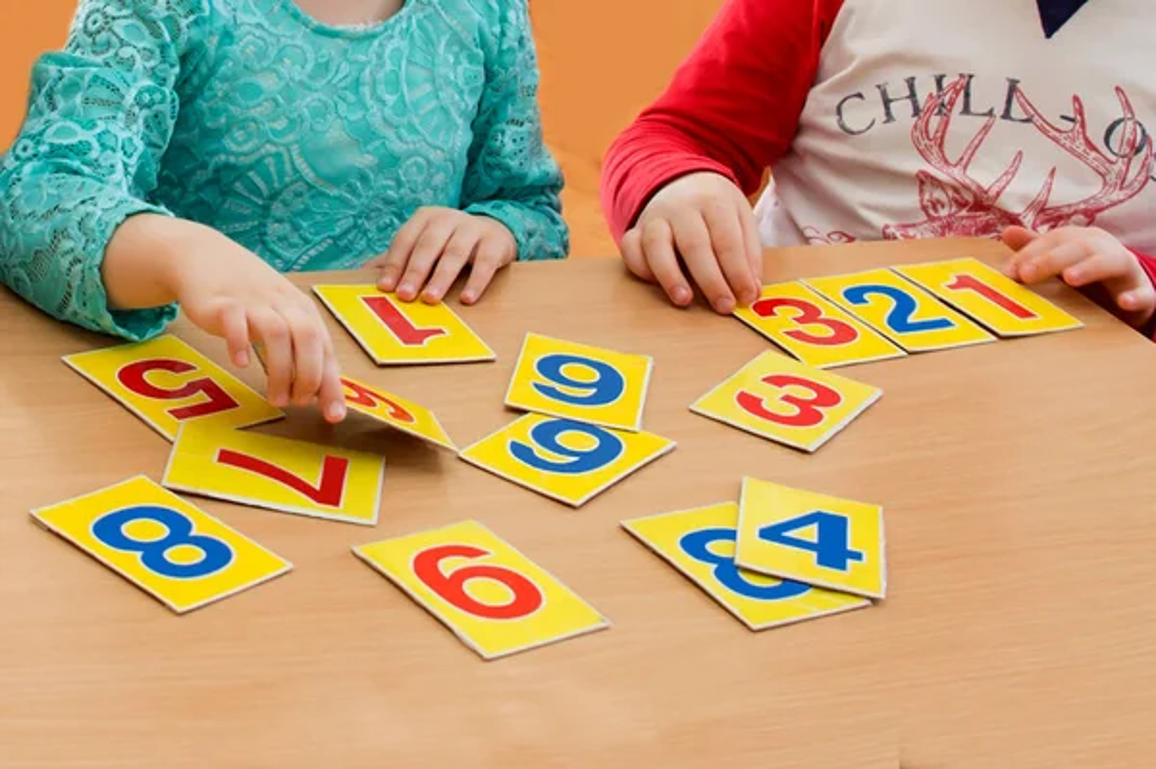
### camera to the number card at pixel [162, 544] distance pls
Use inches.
Depth: 38.9 in.

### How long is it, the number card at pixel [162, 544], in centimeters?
Maybe 11.3 cm.

